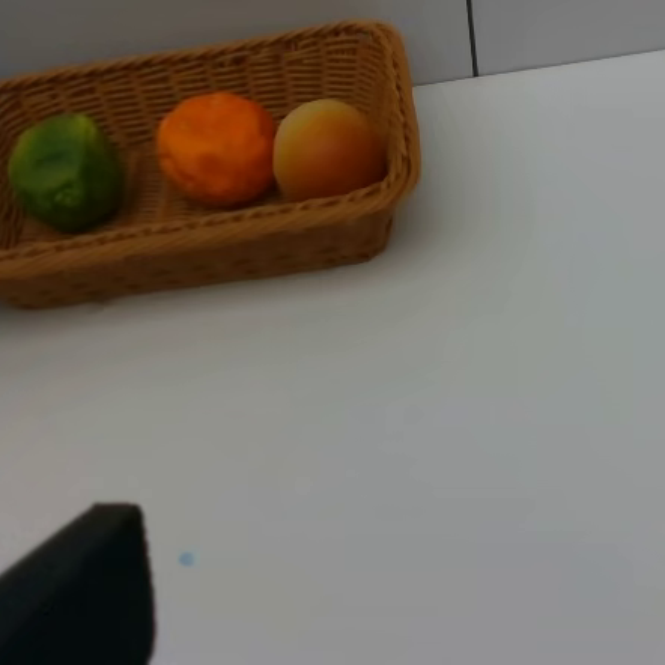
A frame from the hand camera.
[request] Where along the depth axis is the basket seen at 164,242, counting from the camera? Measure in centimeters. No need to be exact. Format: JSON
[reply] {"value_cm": 49}
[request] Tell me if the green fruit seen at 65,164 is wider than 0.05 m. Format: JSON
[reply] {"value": true}
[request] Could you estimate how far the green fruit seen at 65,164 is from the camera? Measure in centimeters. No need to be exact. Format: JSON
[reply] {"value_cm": 55}
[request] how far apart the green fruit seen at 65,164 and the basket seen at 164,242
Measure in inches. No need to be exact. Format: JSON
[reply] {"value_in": 4}
